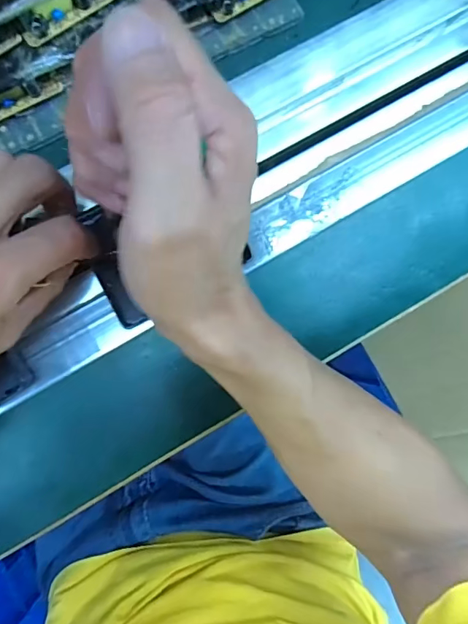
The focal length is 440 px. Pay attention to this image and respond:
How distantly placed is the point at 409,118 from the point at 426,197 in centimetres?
7.7

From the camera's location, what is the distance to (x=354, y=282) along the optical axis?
0.334 metres

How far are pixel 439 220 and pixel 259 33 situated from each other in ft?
0.658

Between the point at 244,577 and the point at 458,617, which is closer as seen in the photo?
the point at 458,617

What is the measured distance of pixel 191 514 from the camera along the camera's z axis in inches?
16.56

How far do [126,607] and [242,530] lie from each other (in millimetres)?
115

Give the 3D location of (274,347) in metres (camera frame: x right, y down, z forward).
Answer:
(0.019, 0.016, 0.202)

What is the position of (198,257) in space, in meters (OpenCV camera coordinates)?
(-0.012, -0.019, 0.151)

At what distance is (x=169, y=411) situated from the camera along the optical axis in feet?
1.084

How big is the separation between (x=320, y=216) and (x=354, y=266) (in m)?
0.074

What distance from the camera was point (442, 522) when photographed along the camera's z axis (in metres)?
0.261

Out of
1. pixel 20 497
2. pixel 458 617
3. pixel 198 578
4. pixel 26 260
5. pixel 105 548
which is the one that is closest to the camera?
pixel 26 260

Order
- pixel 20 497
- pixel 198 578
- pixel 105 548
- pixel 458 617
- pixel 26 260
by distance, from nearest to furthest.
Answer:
pixel 26 260 → pixel 458 617 → pixel 20 497 → pixel 198 578 → pixel 105 548

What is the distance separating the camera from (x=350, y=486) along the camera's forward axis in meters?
0.254

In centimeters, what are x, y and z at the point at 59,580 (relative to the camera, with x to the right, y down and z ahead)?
(-16.8, 25.6, 43.3)

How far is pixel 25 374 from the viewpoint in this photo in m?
0.254

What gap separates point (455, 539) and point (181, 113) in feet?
0.897

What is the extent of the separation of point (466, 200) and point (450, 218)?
0.020 m

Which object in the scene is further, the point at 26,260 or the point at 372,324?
the point at 372,324

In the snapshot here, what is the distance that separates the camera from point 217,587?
369 mm

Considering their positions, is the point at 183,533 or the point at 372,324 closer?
the point at 372,324

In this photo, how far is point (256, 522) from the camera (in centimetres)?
42.2

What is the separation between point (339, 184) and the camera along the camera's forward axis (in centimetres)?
27.3
